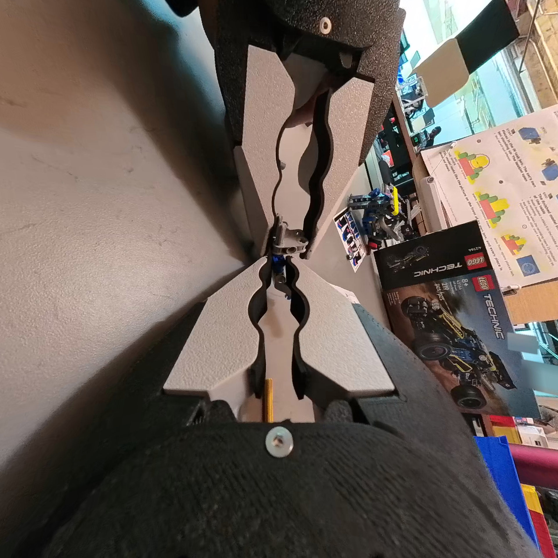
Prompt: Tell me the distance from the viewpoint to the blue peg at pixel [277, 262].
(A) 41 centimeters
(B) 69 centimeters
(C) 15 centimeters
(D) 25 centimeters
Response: (C) 15 centimeters

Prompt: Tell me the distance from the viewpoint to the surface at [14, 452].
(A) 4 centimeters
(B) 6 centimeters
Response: (B) 6 centimeters

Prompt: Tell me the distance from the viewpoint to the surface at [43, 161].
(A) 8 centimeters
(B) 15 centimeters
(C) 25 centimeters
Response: (A) 8 centimeters

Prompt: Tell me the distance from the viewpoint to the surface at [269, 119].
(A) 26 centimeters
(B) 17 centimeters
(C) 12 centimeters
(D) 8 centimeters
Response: (C) 12 centimeters

